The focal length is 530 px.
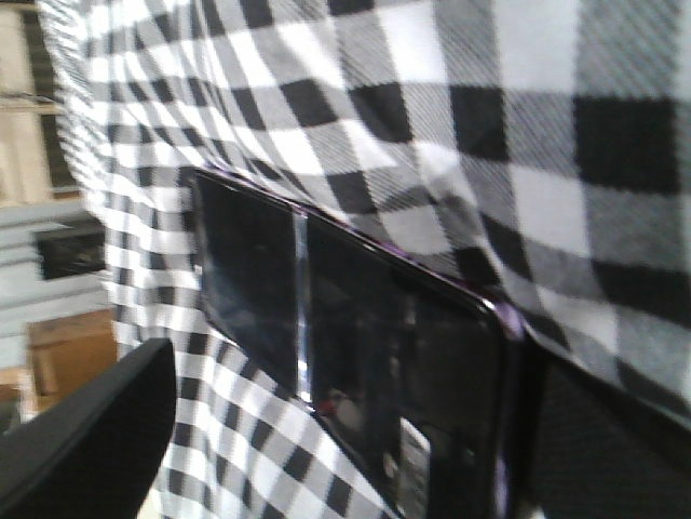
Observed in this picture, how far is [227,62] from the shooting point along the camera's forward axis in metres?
0.13

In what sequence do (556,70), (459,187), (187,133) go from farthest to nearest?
(187,133) > (459,187) > (556,70)

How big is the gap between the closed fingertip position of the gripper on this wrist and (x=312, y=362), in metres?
0.04

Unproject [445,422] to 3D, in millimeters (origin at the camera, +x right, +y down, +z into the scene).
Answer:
(20, 37, 110)

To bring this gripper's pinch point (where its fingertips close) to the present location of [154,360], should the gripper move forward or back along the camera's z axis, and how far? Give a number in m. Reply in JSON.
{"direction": "back", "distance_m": 0.019}

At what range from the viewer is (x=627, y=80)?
2.28 inches

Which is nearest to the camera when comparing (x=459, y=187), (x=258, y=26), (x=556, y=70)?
(x=556, y=70)

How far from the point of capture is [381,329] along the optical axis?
121mm

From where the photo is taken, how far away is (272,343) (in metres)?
0.18

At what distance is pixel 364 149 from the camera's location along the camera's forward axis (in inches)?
4.13

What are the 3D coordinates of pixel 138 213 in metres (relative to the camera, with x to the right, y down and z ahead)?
(-0.098, -0.014, 0.251)

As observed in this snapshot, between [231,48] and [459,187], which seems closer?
[459,187]

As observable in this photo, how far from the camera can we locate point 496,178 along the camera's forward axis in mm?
79

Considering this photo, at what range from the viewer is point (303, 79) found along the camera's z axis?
0.359 ft

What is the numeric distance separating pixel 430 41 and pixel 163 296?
19.8cm

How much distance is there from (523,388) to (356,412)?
50 millimetres

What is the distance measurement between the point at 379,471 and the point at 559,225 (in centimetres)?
8.7

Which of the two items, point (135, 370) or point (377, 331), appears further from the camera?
point (377, 331)

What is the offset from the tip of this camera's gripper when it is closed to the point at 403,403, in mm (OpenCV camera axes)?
(12, 6, 0)

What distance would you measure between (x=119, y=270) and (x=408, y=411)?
0.21 m

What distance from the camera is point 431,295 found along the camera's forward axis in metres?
0.10

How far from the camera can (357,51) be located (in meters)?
0.09

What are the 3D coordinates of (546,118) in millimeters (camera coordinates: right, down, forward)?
(25, -16, 68)

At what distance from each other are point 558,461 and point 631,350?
0.03 metres

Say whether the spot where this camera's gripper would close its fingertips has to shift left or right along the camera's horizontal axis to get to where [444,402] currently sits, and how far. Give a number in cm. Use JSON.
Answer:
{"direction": "right", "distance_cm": 1.9}

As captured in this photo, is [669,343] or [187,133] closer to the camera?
[669,343]

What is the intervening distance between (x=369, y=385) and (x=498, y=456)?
0.04 meters
